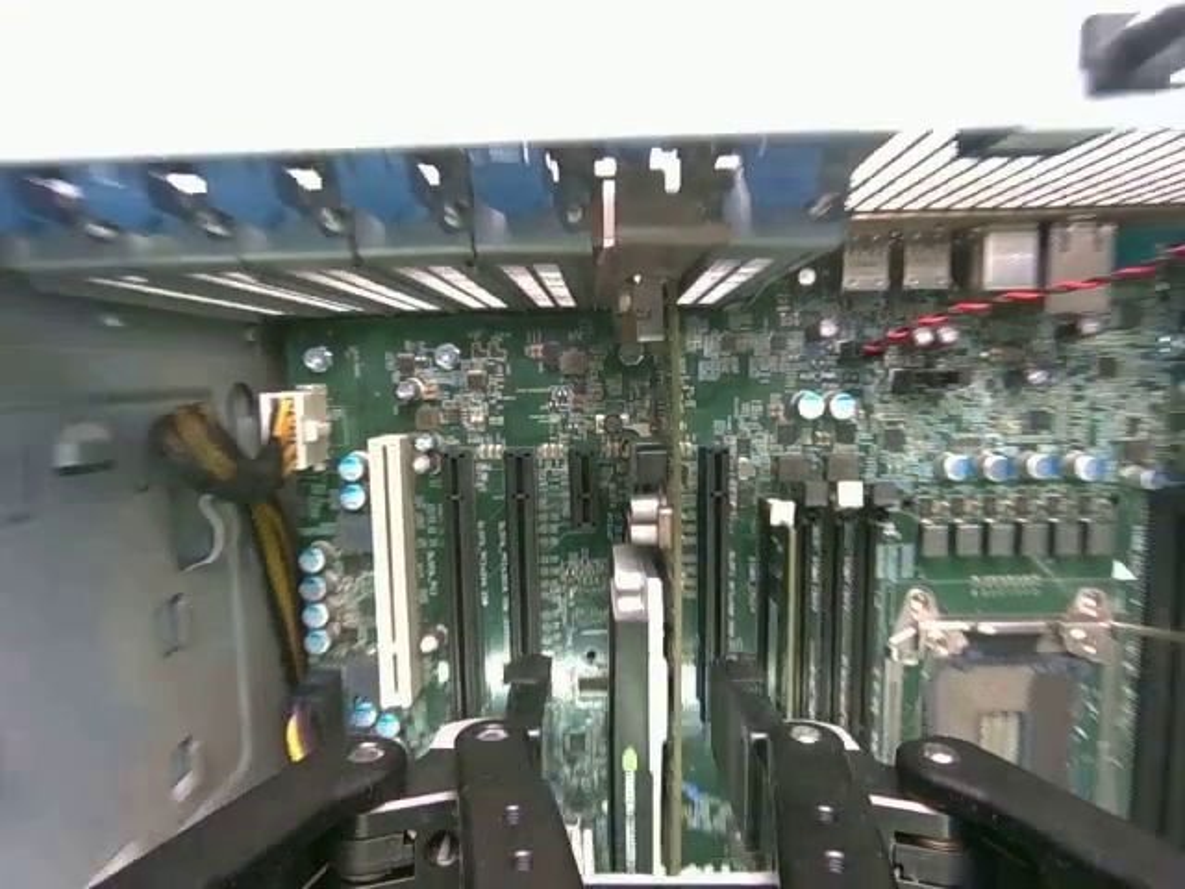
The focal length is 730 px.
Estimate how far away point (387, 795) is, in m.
0.09
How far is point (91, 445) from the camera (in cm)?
15.6
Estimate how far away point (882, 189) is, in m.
0.17
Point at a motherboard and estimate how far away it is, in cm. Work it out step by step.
Pixel: (882, 486)
Endpoints: (305, 620), (1144, 517)
Size in pixels = √((1144 - 305)² + (620 - 517)²) = 845 px
Physical size ≈ 27.5 cm
Depth = focal length · physical size / size in pixels = 730 · 27.5 / 845 = 23.8 cm
